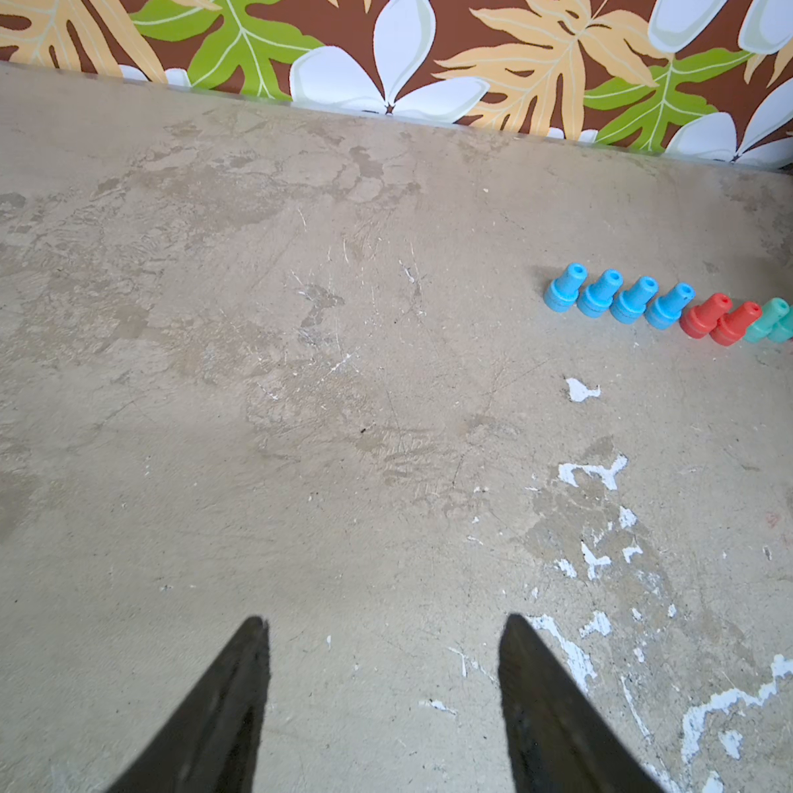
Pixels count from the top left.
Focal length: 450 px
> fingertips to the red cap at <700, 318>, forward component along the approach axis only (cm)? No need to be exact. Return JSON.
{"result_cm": 33}
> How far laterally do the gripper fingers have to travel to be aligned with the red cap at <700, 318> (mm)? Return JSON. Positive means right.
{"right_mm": 285}
